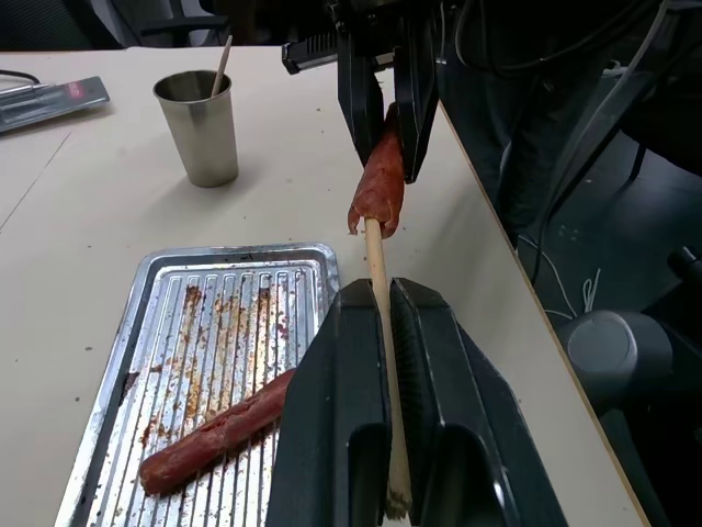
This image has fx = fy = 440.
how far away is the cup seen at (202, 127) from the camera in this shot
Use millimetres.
355

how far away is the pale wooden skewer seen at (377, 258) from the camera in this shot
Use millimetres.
110

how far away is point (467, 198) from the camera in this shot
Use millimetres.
379

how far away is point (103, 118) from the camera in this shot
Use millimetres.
497

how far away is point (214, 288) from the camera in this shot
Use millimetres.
300

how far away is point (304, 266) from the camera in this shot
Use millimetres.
313

